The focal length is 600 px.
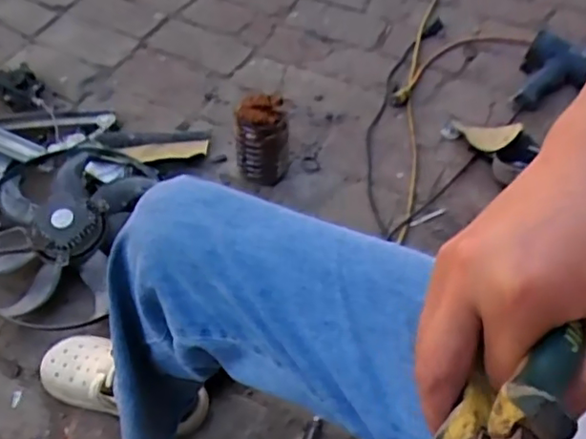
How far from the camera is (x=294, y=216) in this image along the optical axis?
1.678ft

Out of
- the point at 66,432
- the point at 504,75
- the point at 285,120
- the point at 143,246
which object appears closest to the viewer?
the point at 143,246

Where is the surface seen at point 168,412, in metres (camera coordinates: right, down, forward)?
(-0.176, 0.273, 0.844)

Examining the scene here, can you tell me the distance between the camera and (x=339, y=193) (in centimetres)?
114.6

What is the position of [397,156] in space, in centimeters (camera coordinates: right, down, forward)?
(20.7, -12.6, 118.4)

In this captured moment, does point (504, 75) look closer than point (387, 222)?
No

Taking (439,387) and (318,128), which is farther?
(318,128)

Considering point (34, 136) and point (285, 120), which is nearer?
point (285, 120)

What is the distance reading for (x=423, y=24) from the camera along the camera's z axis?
1.51 metres

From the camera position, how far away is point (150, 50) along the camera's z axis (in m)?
1.41

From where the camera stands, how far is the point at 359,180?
1168mm

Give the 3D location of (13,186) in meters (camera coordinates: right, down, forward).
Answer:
(-0.508, -0.060, 1.088)

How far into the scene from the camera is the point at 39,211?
1.01 metres

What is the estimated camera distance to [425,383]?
241 mm

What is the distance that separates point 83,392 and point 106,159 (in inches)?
18.55

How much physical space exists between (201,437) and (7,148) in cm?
67.6

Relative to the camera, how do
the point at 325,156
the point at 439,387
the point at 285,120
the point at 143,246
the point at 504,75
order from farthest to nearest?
the point at 504,75, the point at 325,156, the point at 285,120, the point at 143,246, the point at 439,387

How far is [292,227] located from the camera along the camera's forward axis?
50.2 centimetres

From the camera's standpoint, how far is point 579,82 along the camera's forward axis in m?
1.32

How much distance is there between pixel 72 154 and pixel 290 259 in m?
0.80

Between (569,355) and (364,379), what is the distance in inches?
9.83

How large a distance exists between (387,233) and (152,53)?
2.348ft

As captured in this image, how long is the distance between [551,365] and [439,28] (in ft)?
4.54
